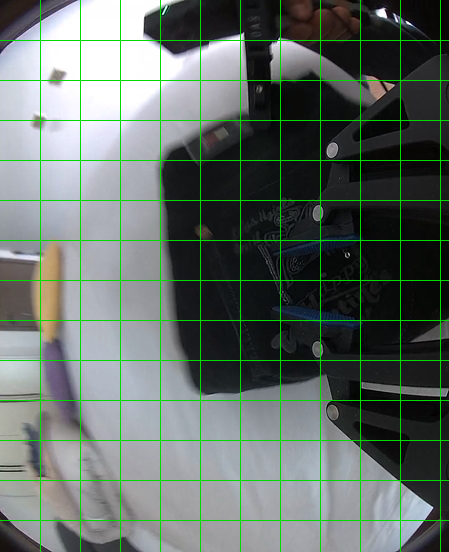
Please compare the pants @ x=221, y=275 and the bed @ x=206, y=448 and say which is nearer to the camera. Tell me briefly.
The pants, by the look of it.
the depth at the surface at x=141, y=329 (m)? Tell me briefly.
Maybe 0.354 metres.
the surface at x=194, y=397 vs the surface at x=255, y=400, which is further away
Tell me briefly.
Probably the surface at x=194, y=397.
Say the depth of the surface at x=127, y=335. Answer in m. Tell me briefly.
About 0.384 metres.
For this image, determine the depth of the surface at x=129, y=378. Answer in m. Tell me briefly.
Looks like 0.382 metres.
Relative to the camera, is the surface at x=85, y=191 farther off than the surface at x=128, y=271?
Yes
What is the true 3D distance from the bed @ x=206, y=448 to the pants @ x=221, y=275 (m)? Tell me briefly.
I get 0.285 metres.
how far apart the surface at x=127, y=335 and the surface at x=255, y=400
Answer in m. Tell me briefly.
Best guess: 0.283 metres.
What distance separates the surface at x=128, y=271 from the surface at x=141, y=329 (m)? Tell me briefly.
It's about 0.116 metres.
